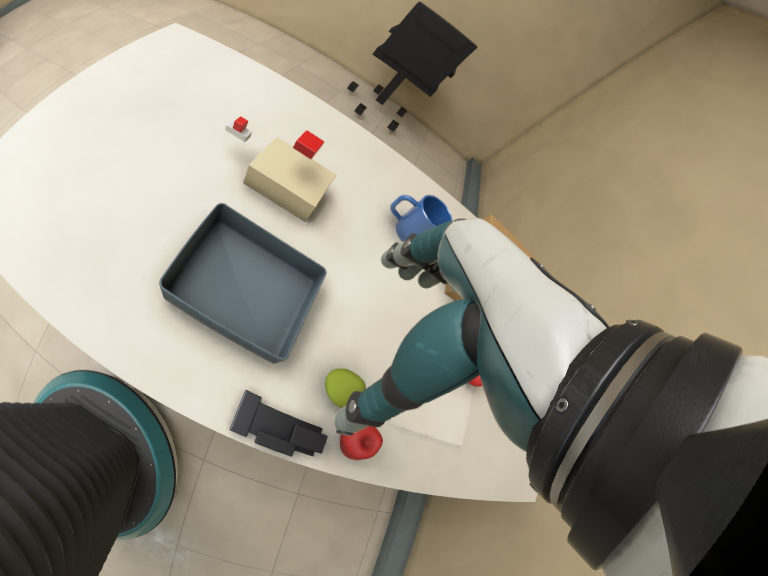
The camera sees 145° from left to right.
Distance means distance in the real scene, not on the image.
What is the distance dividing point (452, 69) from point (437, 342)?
6.457 ft

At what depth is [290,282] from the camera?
0.447 metres

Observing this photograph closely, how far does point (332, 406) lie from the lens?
42.1cm

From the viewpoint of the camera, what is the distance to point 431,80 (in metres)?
1.581

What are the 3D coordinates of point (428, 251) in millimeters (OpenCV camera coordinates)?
(24, -19, 160)

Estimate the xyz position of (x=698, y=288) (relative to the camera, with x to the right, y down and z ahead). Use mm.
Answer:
(1085, 2, 643)

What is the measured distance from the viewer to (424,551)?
1001 mm

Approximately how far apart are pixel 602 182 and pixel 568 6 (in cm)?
142.3

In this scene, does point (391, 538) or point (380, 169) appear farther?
point (391, 538)

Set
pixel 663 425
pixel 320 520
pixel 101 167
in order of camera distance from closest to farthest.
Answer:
pixel 663 425
pixel 101 167
pixel 320 520

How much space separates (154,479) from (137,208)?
76.2 centimetres

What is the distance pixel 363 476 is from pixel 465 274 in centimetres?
42.2

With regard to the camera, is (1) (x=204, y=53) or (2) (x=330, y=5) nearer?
(1) (x=204, y=53)

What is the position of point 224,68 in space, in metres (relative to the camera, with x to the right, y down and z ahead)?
(-0.364, -0.501, 0.498)

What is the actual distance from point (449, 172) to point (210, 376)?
2.424 meters

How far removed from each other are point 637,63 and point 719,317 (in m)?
2.018

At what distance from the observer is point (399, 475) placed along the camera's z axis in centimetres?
43.7

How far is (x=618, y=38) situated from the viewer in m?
1.190

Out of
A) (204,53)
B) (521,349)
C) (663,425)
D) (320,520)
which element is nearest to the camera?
(663,425)

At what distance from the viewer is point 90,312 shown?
263 mm

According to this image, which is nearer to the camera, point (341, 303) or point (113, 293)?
point (113, 293)

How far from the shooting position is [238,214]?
38.3 cm

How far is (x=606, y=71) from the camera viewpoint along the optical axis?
1.454 meters
